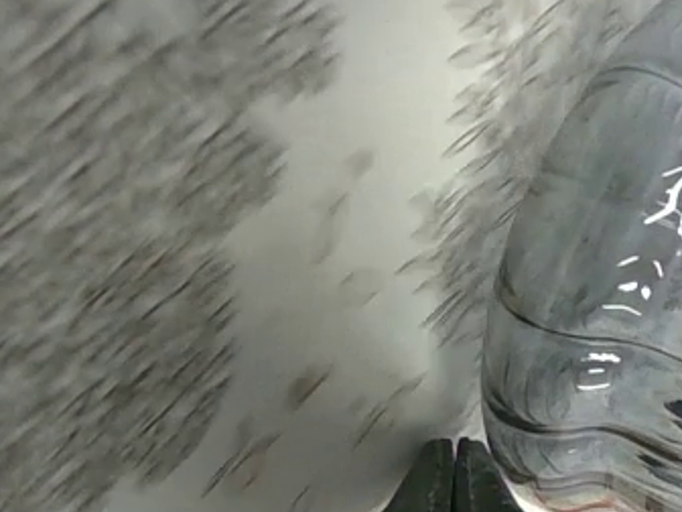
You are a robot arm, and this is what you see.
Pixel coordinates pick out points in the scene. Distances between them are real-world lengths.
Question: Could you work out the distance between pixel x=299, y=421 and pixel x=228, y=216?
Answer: 37 mm.

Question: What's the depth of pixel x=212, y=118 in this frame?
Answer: 80 mm.

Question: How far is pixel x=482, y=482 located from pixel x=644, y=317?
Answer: 47 mm.

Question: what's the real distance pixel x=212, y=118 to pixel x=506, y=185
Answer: 57 mm.

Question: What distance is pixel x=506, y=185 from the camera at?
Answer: 122 mm.

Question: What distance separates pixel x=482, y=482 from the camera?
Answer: 110 mm.

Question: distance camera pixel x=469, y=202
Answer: 117 mm.

